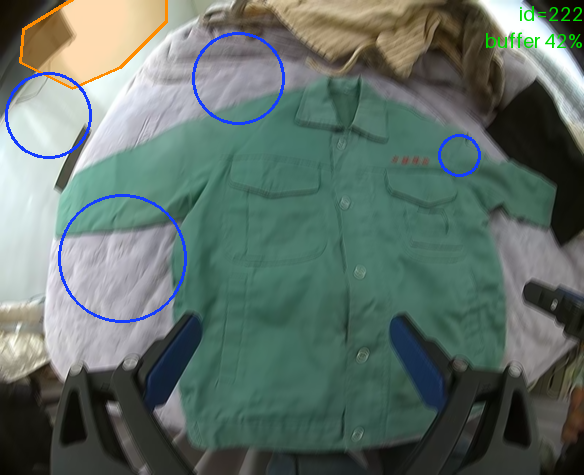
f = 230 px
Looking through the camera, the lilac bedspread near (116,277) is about 11.7 inches away.
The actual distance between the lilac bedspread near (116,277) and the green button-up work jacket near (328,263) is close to 13.7 inches.
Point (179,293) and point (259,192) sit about 7.1 inches from each other.
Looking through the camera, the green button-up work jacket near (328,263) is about 11.2 inches away.
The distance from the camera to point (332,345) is 9.9 inches.
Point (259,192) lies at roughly 12.4 inches from the camera.
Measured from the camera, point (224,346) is 10.2 inches away.
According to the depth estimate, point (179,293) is 10.3 inches from the camera.
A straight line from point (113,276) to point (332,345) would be 14.5 inches long.
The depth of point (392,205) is 12.9 inches.
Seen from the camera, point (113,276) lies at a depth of 11.7 inches.
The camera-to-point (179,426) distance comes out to 8.6 inches.
